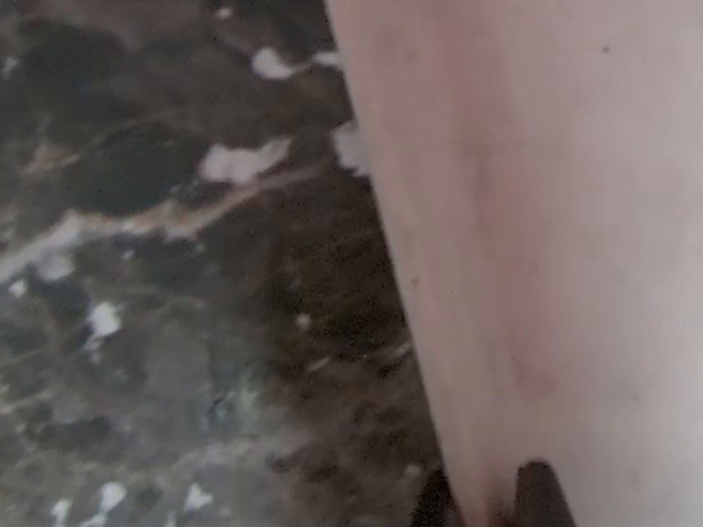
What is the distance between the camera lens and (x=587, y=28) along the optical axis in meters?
0.09

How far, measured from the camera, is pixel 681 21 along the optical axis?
0.09 meters

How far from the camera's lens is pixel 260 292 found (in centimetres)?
10.2

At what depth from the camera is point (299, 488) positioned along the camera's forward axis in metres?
0.11

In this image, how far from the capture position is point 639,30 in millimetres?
86

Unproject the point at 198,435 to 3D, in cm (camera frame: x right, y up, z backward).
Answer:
(-1.9, -2.0, -11.0)

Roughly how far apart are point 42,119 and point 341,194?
39 mm

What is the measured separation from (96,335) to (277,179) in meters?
0.03

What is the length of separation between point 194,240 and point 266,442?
2.8 centimetres

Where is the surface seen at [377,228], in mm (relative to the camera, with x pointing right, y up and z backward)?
(4, 5, -97)

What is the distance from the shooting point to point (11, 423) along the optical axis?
11.4cm

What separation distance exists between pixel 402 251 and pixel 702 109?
4.4 centimetres

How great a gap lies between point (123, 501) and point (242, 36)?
0.204ft

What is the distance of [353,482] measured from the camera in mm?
109

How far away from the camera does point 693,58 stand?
0.09m

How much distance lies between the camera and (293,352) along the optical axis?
104mm

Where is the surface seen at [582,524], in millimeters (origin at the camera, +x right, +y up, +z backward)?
(34, -34, -109)
